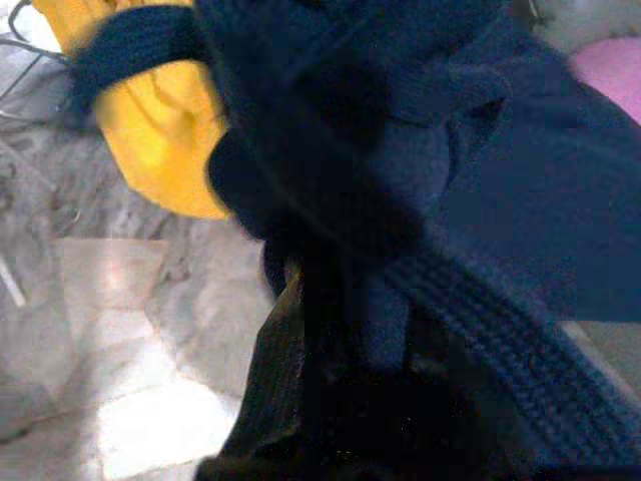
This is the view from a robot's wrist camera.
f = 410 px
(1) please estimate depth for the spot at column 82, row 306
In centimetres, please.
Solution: 93.2 cm.
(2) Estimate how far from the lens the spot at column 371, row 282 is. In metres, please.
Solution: 0.064 m.
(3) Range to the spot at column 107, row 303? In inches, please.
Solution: 36.7 in.
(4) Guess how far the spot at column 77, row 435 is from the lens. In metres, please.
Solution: 0.779 m.
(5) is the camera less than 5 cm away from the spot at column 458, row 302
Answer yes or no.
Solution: No.
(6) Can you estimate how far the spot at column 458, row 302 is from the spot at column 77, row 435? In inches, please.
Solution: 37.2 in.
